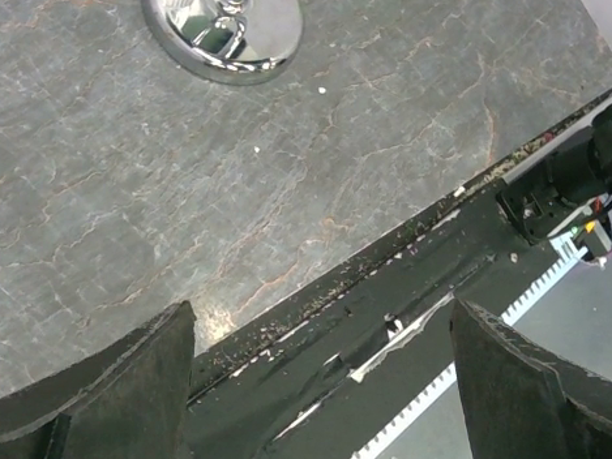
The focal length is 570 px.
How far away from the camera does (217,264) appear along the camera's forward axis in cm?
46.0

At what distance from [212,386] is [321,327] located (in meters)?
0.10

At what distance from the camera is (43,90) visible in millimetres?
443

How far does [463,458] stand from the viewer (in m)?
0.49

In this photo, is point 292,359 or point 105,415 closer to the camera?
point 105,415

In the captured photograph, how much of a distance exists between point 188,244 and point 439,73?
1.127 feet

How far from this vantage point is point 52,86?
1.468ft

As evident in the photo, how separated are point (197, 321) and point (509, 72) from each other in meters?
0.47

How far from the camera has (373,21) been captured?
0.60 metres

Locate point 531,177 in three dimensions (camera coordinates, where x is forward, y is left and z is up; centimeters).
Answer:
(61.0, -24.8, 5.6)

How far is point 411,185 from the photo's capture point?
561mm

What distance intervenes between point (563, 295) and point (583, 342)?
0.06 metres

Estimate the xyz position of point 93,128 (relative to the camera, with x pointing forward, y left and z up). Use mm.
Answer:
(450, 165, 79)

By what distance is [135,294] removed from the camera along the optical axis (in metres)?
0.43

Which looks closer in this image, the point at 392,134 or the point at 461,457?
the point at 461,457

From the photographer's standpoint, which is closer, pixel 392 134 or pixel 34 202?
pixel 34 202

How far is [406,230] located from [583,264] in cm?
23.7

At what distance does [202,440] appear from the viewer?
415 mm

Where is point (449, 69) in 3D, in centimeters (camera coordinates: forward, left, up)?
(62.7, -16.0, 17.8)

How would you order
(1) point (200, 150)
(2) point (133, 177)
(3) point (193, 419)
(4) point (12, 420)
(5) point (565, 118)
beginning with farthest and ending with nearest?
(5) point (565, 118), (1) point (200, 150), (2) point (133, 177), (3) point (193, 419), (4) point (12, 420)

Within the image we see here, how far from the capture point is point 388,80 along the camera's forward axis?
58.6cm

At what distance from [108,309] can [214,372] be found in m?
0.09

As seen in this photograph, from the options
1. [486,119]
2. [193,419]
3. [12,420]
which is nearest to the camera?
[12,420]
